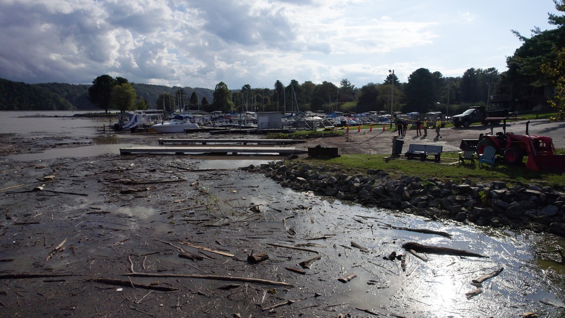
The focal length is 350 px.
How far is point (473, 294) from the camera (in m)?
6.96
